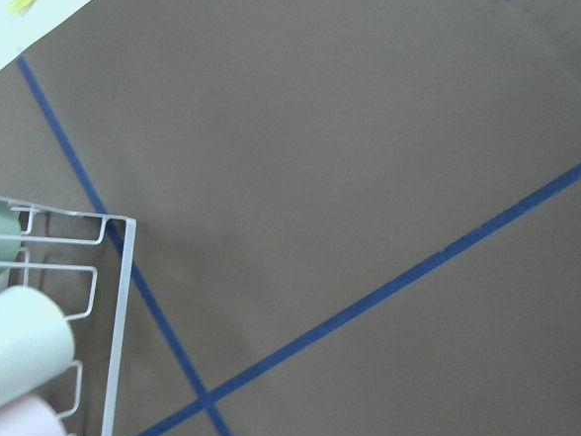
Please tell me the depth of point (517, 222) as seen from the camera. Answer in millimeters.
356mm.
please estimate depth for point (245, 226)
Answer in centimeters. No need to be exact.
40cm.
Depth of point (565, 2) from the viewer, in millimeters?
369mm.
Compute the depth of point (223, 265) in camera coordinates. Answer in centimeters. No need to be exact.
40cm.
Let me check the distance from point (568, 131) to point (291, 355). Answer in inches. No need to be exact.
11in.
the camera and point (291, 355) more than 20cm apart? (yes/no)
Yes.
